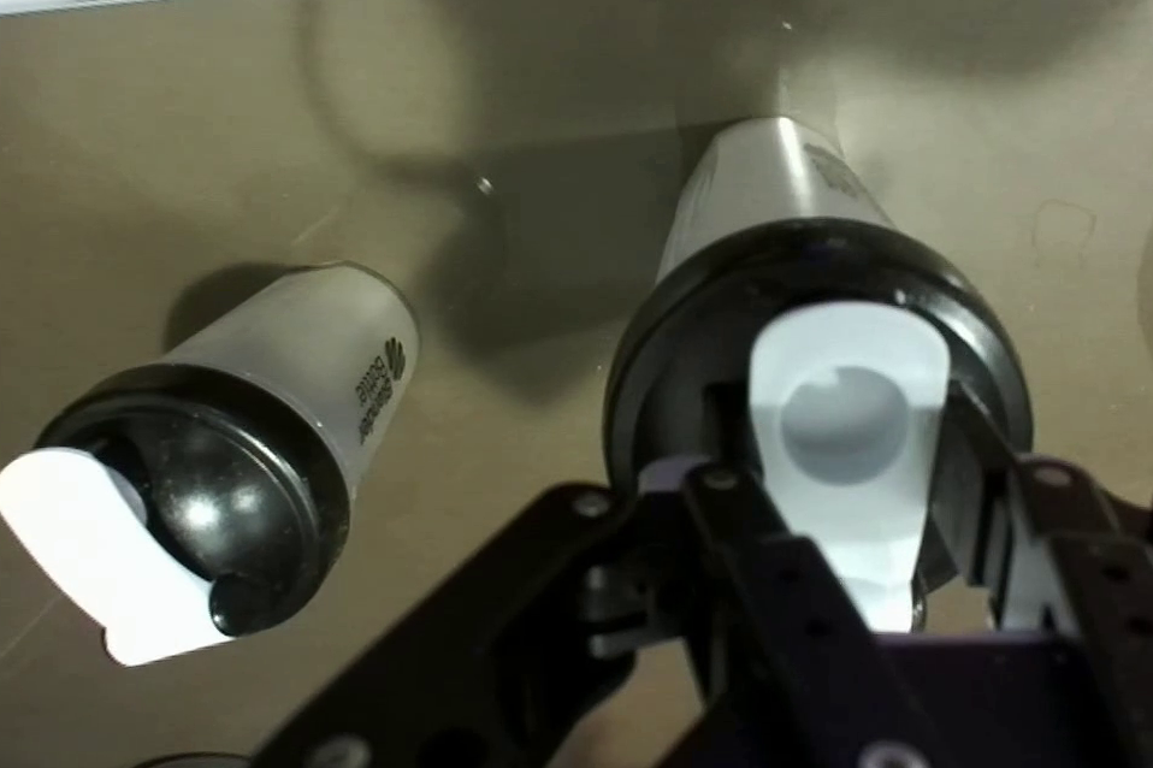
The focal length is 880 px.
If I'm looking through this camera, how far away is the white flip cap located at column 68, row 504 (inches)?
9.5 in.
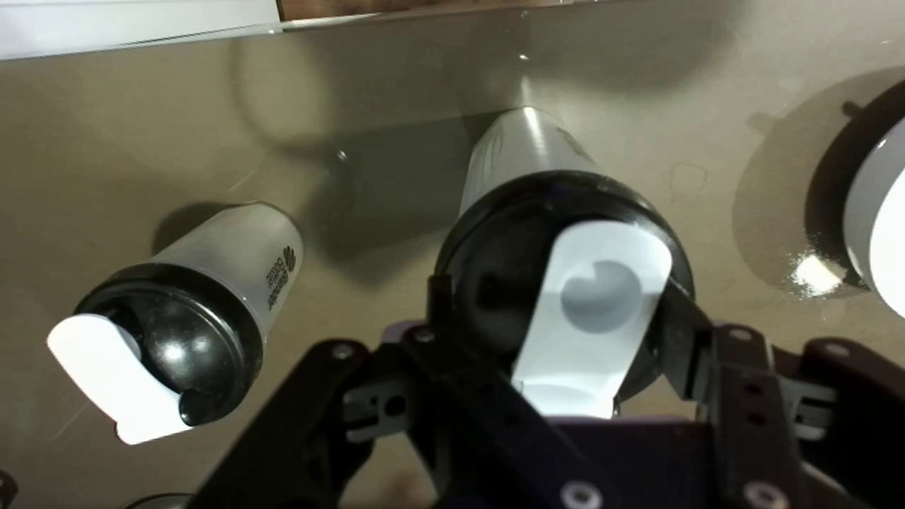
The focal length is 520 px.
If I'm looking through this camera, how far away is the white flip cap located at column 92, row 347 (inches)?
9.2 in.
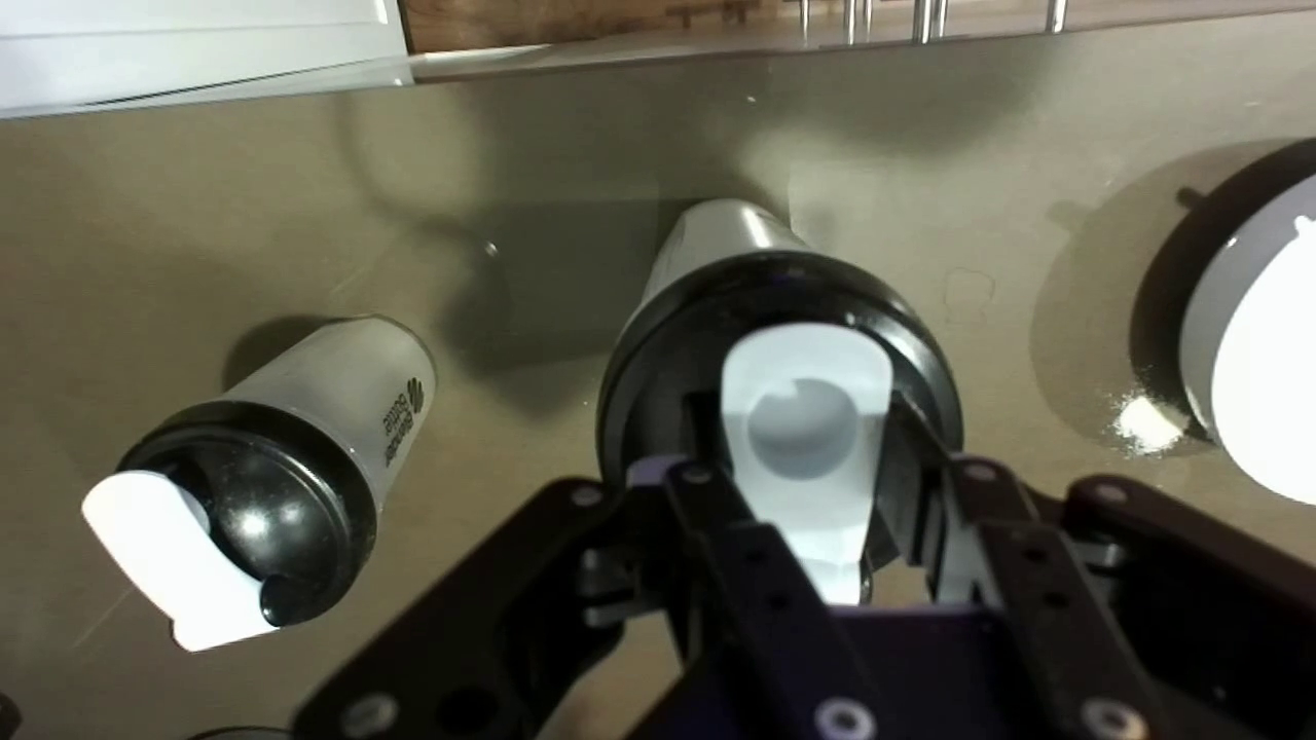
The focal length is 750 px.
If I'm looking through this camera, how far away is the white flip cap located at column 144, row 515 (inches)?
9.8 in.
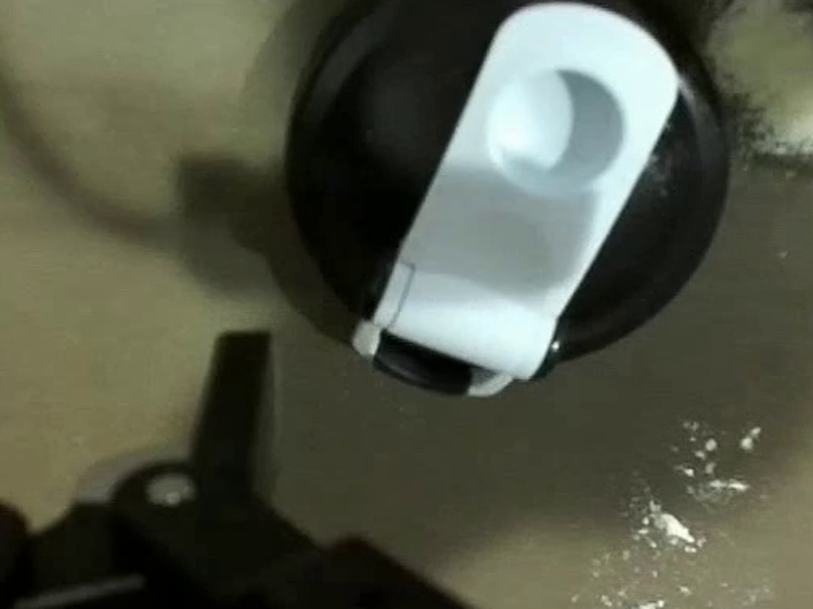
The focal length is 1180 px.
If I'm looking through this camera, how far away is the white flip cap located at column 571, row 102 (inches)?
9.0 in.
